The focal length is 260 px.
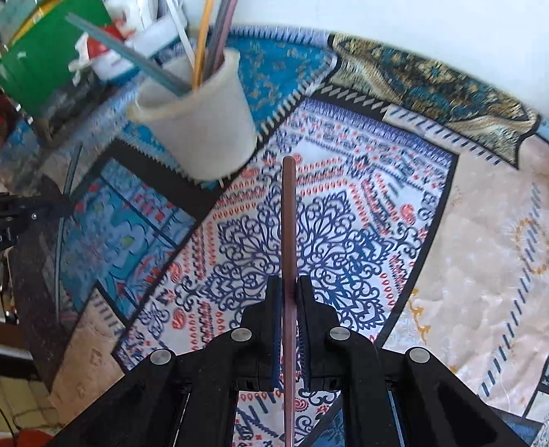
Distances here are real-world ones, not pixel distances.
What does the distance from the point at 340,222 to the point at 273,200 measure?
5.7cm

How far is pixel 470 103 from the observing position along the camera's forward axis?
18.6 centimetres

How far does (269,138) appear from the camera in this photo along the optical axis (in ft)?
0.793

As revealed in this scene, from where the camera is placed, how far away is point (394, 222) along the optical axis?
18.2cm

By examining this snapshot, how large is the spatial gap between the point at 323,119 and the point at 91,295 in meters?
0.299

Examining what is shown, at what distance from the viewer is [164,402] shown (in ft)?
0.162

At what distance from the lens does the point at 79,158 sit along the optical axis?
1.046 feet

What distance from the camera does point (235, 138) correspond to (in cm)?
20.3

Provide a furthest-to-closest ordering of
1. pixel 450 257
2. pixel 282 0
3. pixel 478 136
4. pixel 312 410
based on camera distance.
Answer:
pixel 282 0, pixel 478 136, pixel 450 257, pixel 312 410

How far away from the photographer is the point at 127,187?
258 millimetres

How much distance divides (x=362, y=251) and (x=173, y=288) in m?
0.152

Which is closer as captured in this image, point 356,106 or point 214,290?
point 214,290

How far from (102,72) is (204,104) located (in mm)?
300

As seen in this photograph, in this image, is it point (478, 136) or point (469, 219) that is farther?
point (478, 136)

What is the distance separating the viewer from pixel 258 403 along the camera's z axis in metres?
0.147

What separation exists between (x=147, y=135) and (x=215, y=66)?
0.168 m

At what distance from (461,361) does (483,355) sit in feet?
0.069

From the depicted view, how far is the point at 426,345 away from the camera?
0.461 feet

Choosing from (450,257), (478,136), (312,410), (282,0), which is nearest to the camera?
(312,410)

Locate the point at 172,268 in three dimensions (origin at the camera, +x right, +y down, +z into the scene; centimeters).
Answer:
(-8.7, 3.8, 20.4)

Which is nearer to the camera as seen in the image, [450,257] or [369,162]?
[450,257]

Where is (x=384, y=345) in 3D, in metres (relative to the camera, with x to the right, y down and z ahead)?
(0.073, 0.083, 0.148)

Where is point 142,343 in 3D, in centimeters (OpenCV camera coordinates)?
(-11.2, 10.1, 17.9)
